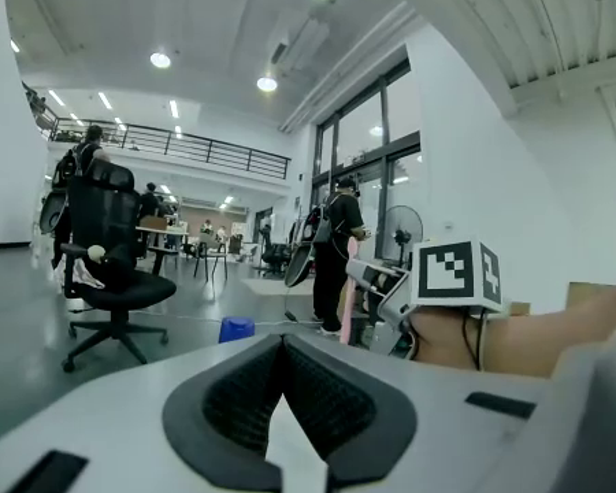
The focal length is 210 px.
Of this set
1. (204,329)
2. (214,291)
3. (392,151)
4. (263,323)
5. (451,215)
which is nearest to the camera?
(204,329)

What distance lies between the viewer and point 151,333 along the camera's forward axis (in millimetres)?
1198

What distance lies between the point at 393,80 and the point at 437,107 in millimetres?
1828

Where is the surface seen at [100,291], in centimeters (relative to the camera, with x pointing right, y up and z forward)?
(-89.9, -21.6, 64.7)

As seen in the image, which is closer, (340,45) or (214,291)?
(214,291)

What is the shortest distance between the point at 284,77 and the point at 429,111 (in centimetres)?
437.1

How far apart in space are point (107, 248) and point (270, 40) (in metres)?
5.594

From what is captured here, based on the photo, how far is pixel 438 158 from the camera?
8.204ft

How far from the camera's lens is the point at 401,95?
11.081 ft

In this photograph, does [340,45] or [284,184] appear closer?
[340,45]

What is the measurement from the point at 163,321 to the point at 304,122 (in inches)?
263.94

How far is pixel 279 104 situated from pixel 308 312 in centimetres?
659.4

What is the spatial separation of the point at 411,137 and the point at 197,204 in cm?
669.3

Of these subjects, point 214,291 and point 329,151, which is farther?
point 329,151

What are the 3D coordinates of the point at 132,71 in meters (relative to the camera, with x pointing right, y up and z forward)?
(-5.097, 5.238, 3.630)

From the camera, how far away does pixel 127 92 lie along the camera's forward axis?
13.412 ft

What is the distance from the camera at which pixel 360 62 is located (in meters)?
3.698

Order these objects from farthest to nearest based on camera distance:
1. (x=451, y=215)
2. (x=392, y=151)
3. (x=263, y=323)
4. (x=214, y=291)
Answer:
(x=392, y=151) > (x=214, y=291) > (x=451, y=215) > (x=263, y=323)

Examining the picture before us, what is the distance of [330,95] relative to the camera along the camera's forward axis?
15.711ft

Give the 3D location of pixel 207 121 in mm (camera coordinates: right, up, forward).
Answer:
(-3159, 4052, 5515)

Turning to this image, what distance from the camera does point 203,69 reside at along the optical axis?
4465mm

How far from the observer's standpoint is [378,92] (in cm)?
393.8

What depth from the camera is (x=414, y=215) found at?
2612 mm
